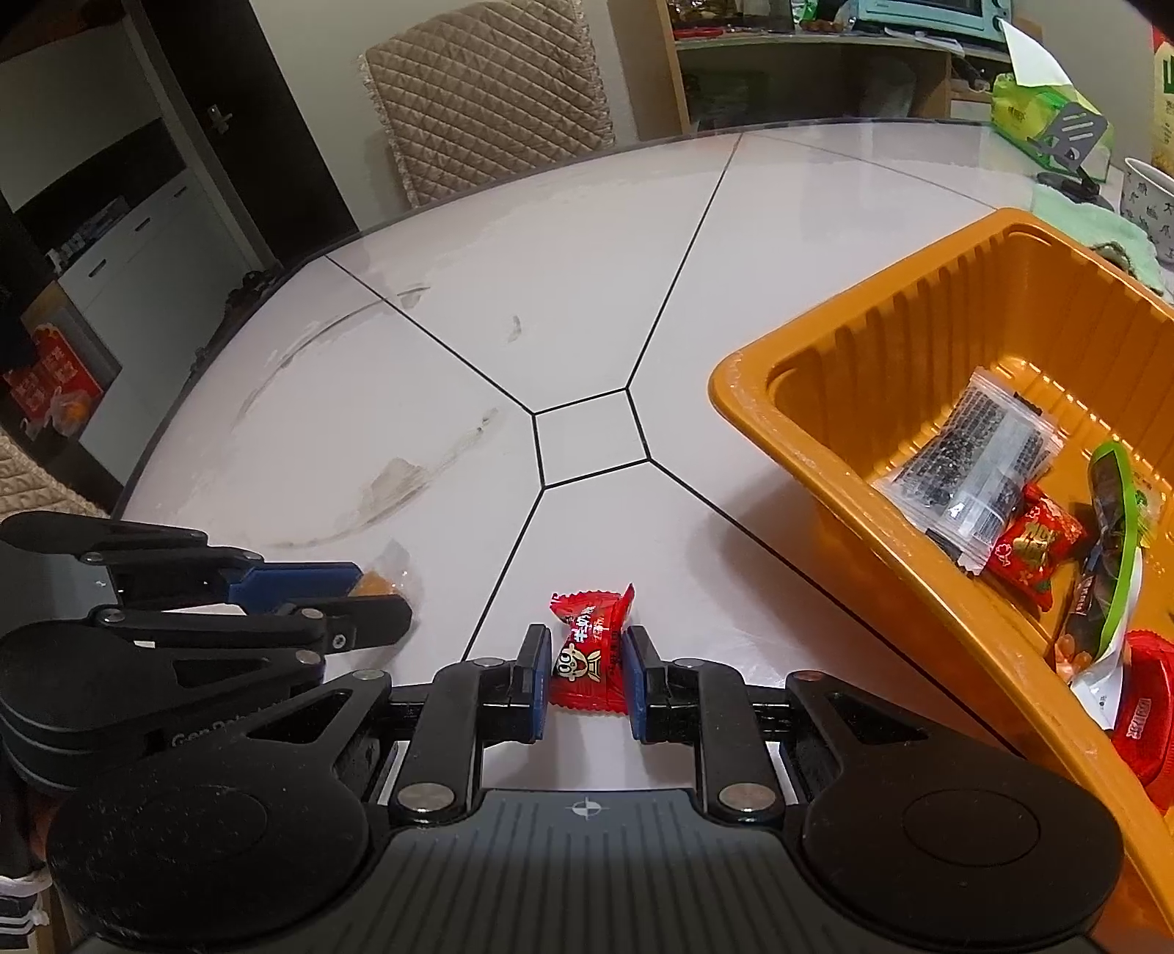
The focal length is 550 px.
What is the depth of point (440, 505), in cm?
23.3
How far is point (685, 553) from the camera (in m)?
0.193
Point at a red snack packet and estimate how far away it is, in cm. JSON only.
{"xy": [588, 677], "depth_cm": 13.8}
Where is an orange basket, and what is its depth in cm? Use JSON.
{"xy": [841, 392], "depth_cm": 15.9}
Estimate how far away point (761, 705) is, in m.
0.087
